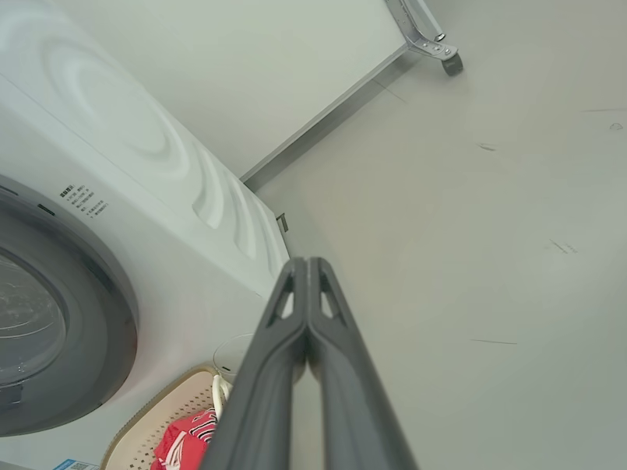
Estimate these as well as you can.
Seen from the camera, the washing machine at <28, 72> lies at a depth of 438 mm.
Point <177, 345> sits 590 mm from the camera.
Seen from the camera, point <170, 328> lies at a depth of 570 mm.
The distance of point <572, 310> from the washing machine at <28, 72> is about 713 mm.
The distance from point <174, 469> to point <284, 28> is 958 mm.
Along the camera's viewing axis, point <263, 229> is 864 mm out.
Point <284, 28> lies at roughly 933 mm from the camera.
